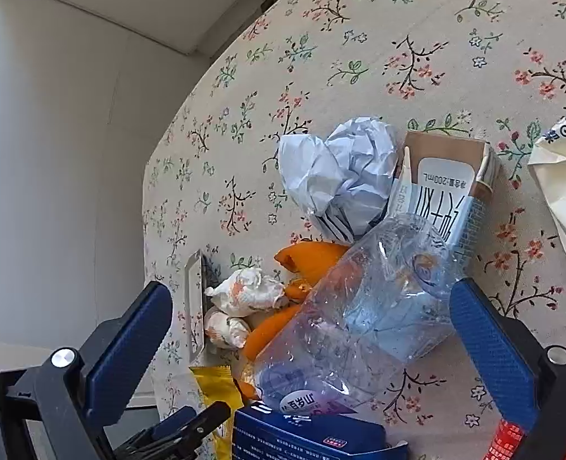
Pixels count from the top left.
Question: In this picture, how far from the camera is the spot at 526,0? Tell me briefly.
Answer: Looks like 0.147 metres.

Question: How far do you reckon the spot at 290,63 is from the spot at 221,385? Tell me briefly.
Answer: Around 0.304 metres.

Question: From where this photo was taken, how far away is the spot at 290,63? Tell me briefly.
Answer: I'd say 0.293 metres.

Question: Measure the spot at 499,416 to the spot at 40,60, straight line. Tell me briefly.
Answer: Straight line: 0.946 metres.

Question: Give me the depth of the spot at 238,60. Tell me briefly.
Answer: It's about 0.353 metres away.

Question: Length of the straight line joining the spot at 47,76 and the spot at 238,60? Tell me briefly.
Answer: ~0.562 metres

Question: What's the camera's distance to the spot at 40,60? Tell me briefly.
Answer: Depth: 0.580 metres.

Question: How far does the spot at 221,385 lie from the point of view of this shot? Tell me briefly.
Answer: Roughly 0.291 metres from the viewpoint.

